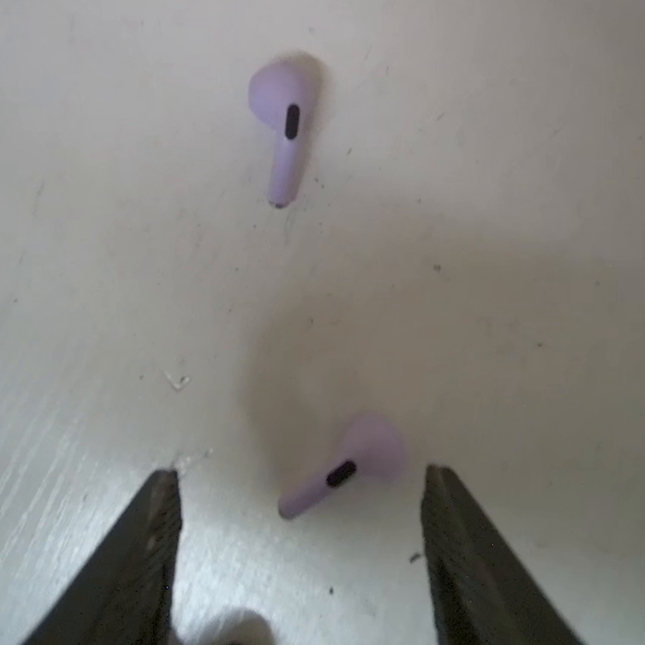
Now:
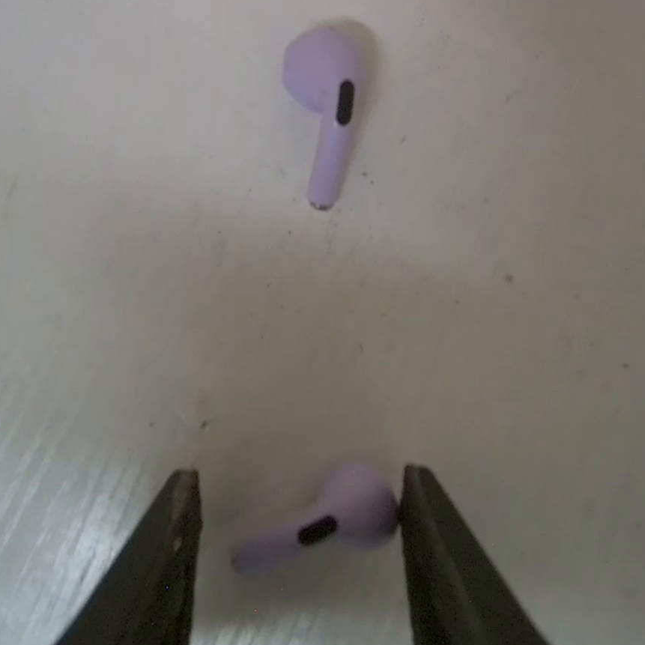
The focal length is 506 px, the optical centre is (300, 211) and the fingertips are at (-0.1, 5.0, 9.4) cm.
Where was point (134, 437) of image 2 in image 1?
[127, 387]
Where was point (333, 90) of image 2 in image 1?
[282, 112]
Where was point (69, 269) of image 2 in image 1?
[81, 252]
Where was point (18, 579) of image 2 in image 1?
[36, 496]
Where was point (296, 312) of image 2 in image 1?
[259, 291]
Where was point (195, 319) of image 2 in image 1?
[178, 294]
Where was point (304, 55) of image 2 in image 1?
[263, 84]
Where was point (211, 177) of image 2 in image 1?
[192, 182]
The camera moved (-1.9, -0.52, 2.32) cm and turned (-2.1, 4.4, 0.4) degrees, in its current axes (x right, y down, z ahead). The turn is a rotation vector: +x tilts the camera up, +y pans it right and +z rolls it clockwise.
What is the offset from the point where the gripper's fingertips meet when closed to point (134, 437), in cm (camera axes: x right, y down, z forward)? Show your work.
Same point in image 1: (127, 387)
Lens distortion: small
With the camera's turn undone = (127, 387) rotated by (2.1, -4.4, -0.4) degrees = (86, 373)
Shift in y = 373 - 437 = -64 px
Pixels from centre = 373 - 211 = 162 px
Depth = (focal length * move down - pixels from centre * move ahead) / shift = (506 * (-0.52) - 162 * 2.32) / (-64) = (-263.12 - 375.84) / (-64) = -638.96 / (-64) = 10.0 cm
Right of the camera: about -3.3 cm
Down from the camera: about 4.2 cm
From the fingertips = (right, down, depth) - fingertips = (-3.3, 4.2, 10.0) - (-0.1, 5.0, 9.4) = (-3.2, -0.8, 0.6) cm
Between the fingers? maybe
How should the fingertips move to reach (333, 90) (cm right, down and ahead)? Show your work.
Same point in image 1: (282, 112)
Lens distortion: small
With the camera's turn undone = (282, 112) rotated by (2.1, -4.4, -0.4) degrees = (242, 92)
Shift in x = 242 - 333 = -91 px
Pixels from centre = 242 - 300 = -58 px
Depth = (focal length * move right - pixels from centre * move ahead) / shift = (506 * (-1.9) - (-58) * 2.32) / (-91) = (-961.4 - (-134.56)) / (-91) = -826.84 / (-91) = 9.1 cm
Right of the camera: about 0.6 cm
Down from the camera: about -2.0 cm
From the fingertips = (right, down, depth) - fingertips = (0.6, -2.0, 9.1) - (-0.1, 5.0, 9.4) = (0.7, -7.0, -0.3) cm
Between the fingers? no
